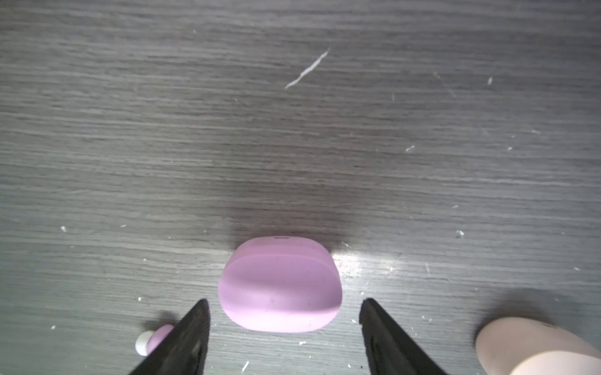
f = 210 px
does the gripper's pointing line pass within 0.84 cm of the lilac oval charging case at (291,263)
No
